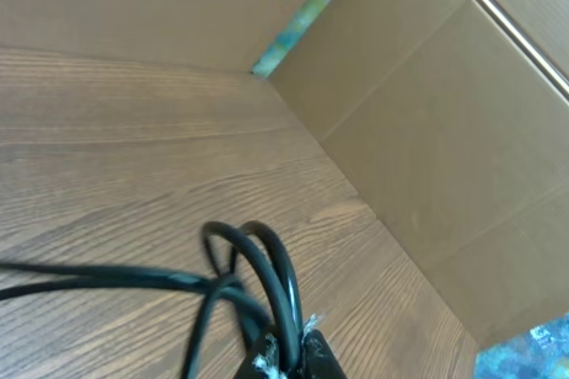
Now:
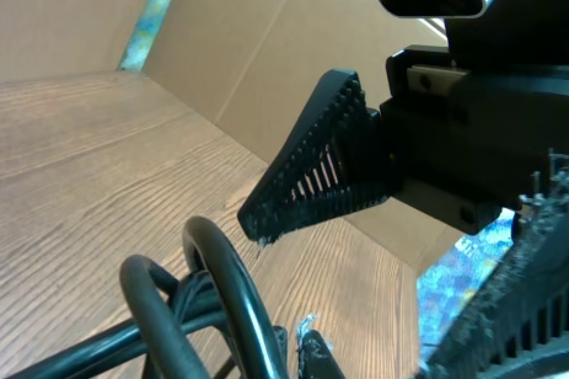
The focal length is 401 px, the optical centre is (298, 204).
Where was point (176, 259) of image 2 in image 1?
hidden
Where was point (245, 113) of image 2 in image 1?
[350, 140]
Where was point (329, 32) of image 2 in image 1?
[455, 83]
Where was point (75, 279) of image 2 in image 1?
[168, 244]
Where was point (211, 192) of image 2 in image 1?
[300, 204]
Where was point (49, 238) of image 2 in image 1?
[157, 202]
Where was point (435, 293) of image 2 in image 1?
[494, 374]
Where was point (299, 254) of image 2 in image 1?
[366, 287]
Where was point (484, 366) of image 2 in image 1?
moved
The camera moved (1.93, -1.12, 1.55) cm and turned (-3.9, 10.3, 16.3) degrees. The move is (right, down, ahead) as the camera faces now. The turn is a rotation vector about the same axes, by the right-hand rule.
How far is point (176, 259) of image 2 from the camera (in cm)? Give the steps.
Match in image 1: hidden, so can't triangulate
Depth by eye ≈ 53.6 cm
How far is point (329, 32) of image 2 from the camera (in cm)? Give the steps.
Match in image 1: (455, 83)
Lens distortion: small
Corrected for the turn = (455, 83) rotated by (3.9, -10.3, -16.3) degrees = (338, 30)
Parallax in x = 338 - 329 = 9 px, too small to triangulate
Depth by eye ≈ 78.0 cm
